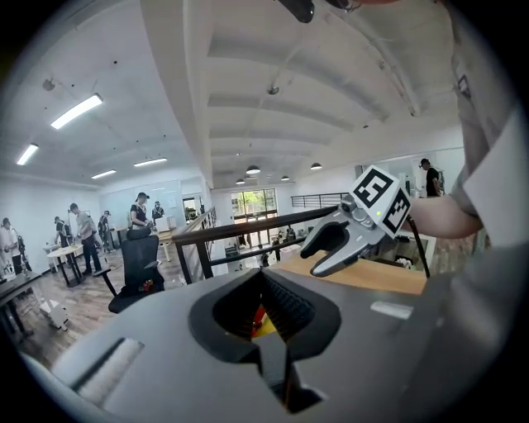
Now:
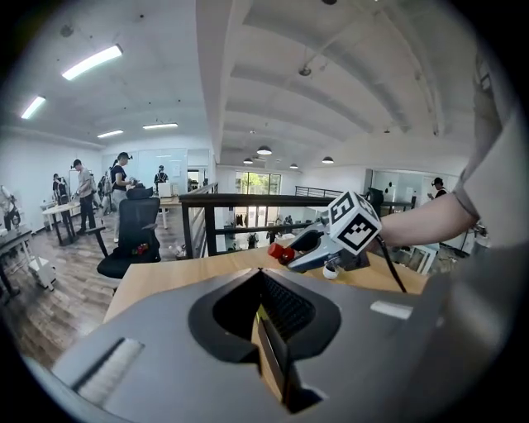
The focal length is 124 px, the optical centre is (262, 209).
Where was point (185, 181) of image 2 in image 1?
[182, 211]
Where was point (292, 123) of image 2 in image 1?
[274, 138]
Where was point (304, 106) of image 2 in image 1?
[282, 120]
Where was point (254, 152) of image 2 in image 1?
[244, 172]
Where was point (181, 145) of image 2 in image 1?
[173, 177]
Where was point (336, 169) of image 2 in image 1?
[326, 173]
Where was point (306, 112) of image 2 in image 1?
[285, 126]
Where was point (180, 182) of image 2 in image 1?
[177, 213]
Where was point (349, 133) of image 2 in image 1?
[330, 136]
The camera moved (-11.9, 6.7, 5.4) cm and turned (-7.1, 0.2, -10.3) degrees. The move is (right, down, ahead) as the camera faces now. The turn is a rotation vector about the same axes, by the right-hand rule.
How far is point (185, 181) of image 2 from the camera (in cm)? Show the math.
Same point in image 1: (182, 211)
Lens distortion: too large to triangulate
Depth by eye: about 458.6 cm
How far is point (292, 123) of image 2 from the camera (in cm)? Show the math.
Same point in image 1: (274, 138)
Lens distortion: too large to triangulate
Depth by eye: about 440.1 cm
